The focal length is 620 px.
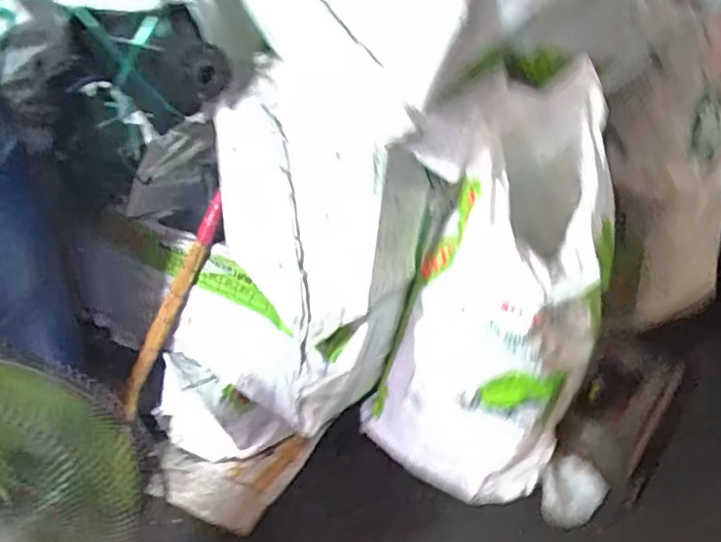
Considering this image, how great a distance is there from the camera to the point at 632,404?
1.585 meters

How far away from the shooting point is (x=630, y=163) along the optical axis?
174.0cm

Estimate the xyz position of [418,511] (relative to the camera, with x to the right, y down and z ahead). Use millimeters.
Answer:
(142, 590, 1514)

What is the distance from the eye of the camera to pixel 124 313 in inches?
63.81

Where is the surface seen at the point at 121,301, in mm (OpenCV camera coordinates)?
(-626, 80, 1614)

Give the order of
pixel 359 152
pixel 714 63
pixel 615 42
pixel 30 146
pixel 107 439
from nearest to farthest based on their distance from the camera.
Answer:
pixel 107 439 < pixel 359 152 < pixel 615 42 < pixel 30 146 < pixel 714 63

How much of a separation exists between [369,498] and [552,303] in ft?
2.522

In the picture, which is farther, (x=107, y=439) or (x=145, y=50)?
(x=145, y=50)

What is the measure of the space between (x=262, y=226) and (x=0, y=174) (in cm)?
49.5

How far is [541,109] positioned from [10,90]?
3.630 ft

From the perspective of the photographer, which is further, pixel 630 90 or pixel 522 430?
pixel 630 90

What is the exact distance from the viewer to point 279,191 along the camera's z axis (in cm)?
124.8

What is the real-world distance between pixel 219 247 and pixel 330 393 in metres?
0.452

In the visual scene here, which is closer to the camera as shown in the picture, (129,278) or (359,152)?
(359,152)

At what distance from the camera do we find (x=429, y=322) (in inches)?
51.73

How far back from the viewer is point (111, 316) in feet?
5.395

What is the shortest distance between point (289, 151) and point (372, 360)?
0.481m

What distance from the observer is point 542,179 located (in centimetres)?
138.0

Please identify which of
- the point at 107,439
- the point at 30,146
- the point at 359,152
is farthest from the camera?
the point at 30,146

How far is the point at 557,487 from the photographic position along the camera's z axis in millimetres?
1484

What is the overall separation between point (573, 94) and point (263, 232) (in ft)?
2.236

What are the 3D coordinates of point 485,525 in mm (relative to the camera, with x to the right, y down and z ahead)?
(297, 604, 1461)

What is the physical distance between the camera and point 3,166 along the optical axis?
1.163 m
